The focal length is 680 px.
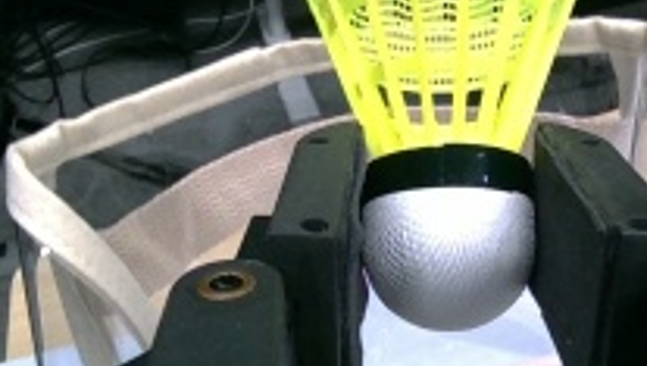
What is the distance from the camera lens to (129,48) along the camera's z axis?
1747 mm

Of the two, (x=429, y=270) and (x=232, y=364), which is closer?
(x=232, y=364)

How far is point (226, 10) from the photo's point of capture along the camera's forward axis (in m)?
1.824

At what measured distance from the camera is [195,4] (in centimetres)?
185.8

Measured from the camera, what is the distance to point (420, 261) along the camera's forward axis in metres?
0.091

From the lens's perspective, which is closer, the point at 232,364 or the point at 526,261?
the point at 232,364

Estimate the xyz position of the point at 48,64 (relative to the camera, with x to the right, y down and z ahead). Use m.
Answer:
(-0.634, -0.277, 1.654)

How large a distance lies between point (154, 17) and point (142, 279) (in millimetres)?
1484

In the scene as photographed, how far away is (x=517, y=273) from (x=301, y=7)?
70.87 inches

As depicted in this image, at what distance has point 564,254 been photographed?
8.4cm

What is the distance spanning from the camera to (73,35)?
178.8 cm

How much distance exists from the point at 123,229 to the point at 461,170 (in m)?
0.136

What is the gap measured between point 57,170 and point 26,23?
1.745m

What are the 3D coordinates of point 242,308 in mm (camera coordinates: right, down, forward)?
(-8, 13, 70)

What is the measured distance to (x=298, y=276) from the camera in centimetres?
7.7

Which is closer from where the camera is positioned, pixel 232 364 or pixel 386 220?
pixel 232 364

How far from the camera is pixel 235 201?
0.230m

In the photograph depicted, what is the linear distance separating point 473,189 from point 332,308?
0.027 metres

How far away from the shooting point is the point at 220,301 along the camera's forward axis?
71mm

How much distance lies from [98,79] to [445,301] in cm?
167.5

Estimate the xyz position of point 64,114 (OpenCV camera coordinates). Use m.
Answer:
(-0.567, -0.152, 1.565)
